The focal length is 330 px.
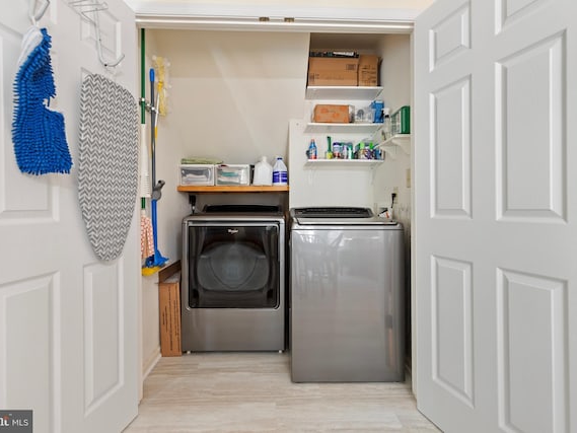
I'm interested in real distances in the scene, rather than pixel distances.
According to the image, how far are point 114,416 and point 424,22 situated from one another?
227cm

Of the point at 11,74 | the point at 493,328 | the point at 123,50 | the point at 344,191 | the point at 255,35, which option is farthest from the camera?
the point at 344,191

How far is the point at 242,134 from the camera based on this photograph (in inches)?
107

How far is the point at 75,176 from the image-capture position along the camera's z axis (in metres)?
1.21

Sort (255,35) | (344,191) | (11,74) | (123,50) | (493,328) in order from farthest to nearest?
(344,191)
(255,35)
(123,50)
(493,328)
(11,74)

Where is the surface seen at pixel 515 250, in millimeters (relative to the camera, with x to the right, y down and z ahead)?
(780, 119, 1130)

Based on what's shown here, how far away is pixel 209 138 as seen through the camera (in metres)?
2.73

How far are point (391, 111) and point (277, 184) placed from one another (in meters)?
1.02

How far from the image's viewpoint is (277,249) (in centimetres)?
236

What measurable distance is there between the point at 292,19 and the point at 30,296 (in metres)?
1.59

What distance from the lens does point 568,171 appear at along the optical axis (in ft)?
3.23

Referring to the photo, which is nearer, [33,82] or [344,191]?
[33,82]

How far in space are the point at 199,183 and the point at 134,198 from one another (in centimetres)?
113

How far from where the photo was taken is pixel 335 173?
8.79 ft

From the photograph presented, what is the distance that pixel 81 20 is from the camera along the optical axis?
123cm

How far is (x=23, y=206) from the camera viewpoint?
100cm

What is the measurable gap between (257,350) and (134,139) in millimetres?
1622

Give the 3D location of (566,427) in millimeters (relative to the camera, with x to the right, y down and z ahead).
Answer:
(845, 642, 1001)

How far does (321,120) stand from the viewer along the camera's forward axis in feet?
8.11

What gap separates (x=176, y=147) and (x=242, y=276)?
3.74ft

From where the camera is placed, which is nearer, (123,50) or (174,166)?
(123,50)

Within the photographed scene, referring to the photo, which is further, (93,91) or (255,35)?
(255,35)

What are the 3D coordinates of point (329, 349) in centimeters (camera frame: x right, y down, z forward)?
(24, 78, 193)
